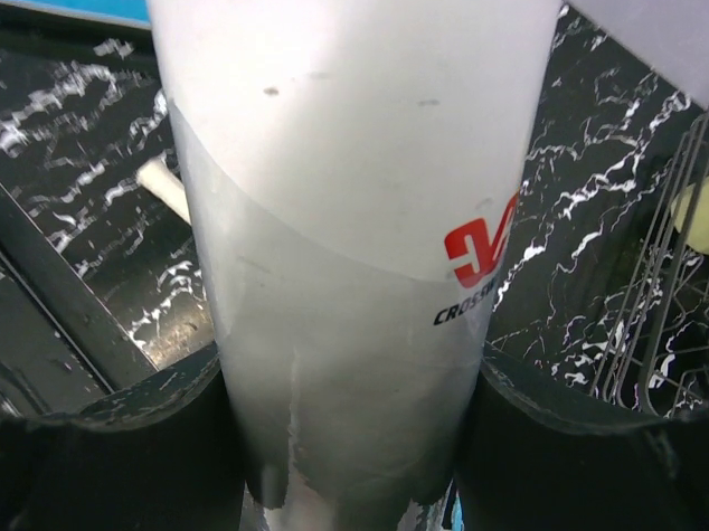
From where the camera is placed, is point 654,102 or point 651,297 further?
point 654,102

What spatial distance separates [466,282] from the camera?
0.066m

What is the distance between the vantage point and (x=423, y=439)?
0.083 metres

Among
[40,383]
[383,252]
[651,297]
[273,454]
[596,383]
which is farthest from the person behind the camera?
[651,297]

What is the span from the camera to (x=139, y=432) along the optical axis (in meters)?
0.064

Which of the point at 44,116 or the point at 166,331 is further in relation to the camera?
the point at 44,116

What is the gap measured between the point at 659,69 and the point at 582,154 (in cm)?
19.8

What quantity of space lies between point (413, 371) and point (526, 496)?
1.23 inches

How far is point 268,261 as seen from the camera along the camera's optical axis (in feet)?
0.199

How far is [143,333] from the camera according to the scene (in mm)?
402

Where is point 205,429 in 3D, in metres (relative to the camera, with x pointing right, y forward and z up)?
(-0.031, 0.090, -0.034)

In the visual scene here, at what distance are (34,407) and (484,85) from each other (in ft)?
1.487

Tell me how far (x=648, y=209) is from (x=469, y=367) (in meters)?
0.542

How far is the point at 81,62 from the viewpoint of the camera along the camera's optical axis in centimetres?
48.9

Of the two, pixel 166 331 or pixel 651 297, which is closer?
pixel 166 331

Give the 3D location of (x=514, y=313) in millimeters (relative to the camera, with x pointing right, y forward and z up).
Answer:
(165, 447, -49)

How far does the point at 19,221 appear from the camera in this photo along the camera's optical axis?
16.84 inches

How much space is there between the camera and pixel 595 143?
1.741 feet

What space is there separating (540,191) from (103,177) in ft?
1.551

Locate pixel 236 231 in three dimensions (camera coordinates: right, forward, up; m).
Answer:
(-0.016, 0.060, 0.005)

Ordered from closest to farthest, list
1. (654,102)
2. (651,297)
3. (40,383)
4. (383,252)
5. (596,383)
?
(383,252)
(40,383)
(596,383)
(651,297)
(654,102)

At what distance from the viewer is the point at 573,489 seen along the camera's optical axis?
2.37 inches

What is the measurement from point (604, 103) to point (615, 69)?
6.3cm
